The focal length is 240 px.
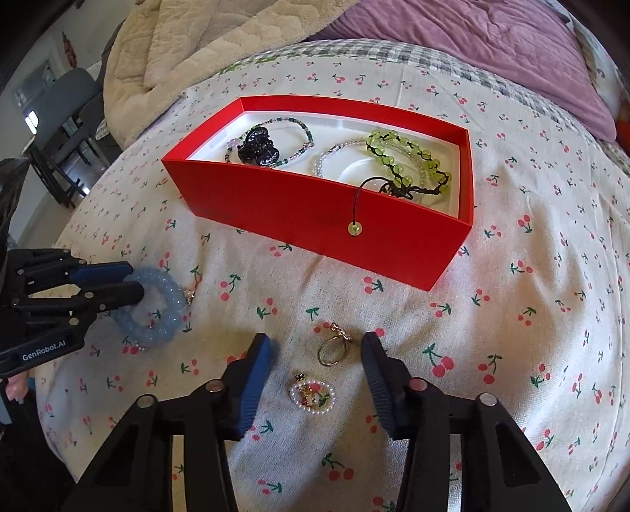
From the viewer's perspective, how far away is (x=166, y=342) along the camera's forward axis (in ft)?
0.408

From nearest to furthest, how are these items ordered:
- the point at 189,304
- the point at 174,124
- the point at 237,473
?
the point at 237,473, the point at 189,304, the point at 174,124

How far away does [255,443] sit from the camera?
0.091m

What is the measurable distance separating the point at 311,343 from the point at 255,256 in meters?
0.063

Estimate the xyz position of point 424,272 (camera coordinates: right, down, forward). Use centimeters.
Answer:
(5.3, 0.7, 11.1)

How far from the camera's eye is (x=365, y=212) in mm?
98

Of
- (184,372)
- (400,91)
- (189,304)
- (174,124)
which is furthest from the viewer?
(174,124)

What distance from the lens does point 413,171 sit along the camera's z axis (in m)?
0.123

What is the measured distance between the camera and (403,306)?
11.9 cm

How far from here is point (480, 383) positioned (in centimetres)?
8.6

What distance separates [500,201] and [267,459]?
0.226 m

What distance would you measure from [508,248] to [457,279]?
0.051 m

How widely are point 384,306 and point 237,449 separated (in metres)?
0.106

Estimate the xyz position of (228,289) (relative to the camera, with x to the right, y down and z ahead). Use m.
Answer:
(-0.051, 0.019, 0.136)

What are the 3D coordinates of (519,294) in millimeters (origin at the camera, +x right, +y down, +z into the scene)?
(122, 20, 107)

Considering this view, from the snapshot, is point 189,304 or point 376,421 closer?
point 376,421

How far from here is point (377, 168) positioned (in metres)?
0.130

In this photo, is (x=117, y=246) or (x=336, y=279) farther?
(x=117, y=246)

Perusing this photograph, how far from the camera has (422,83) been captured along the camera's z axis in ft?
0.740

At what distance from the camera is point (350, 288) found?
0.127m

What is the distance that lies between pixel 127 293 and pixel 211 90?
0.390 meters

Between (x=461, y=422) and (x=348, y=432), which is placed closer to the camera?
(x=461, y=422)

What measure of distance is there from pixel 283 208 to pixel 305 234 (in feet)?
0.064
